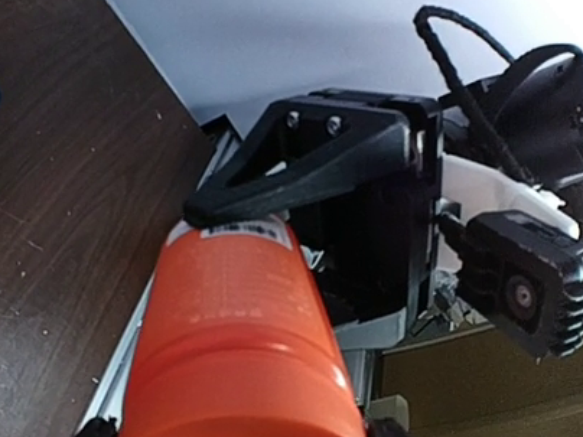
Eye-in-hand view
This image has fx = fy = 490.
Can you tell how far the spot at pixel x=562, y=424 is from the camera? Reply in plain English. It's about 223.0 cm away.
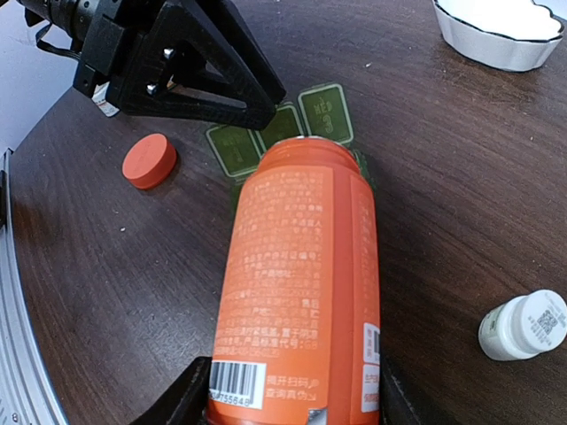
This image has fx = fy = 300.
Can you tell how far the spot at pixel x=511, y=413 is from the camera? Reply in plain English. It's about 10.2 cm away.
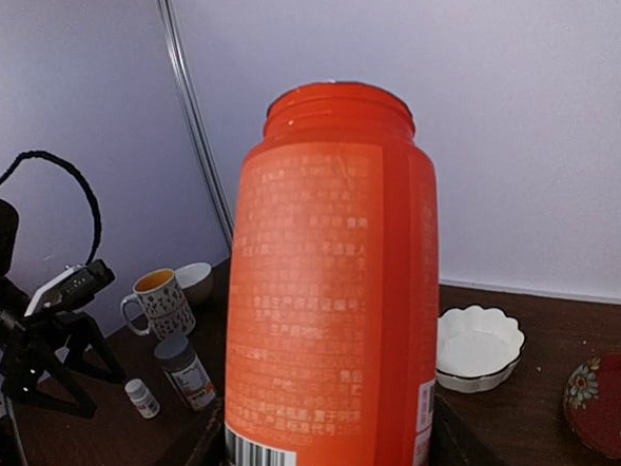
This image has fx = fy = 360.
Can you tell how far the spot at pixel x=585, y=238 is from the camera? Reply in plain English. It's about 43.9 cm away.
